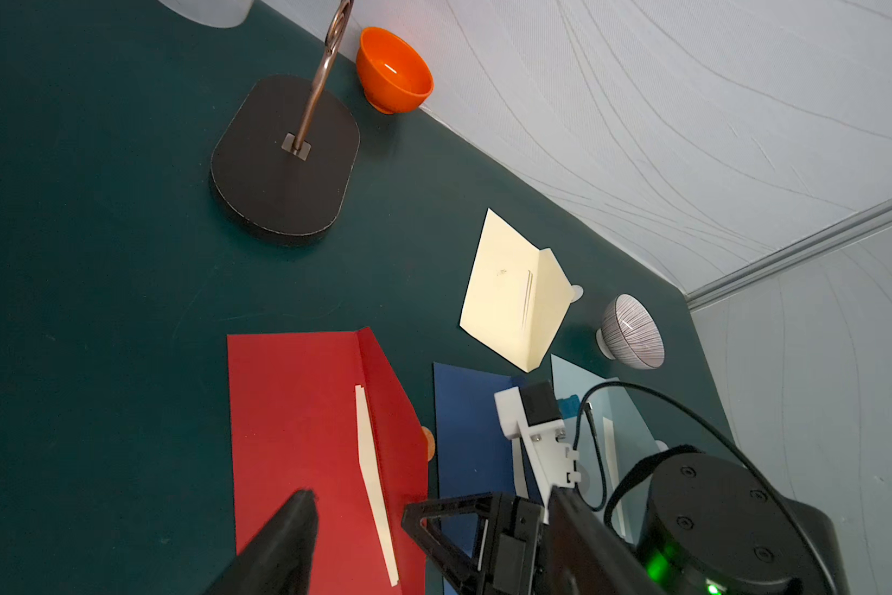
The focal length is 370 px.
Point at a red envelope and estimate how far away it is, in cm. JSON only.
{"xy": [294, 374], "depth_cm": 30.1}
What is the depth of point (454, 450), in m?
0.35
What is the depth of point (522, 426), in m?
0.26
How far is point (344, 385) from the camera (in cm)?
32.0
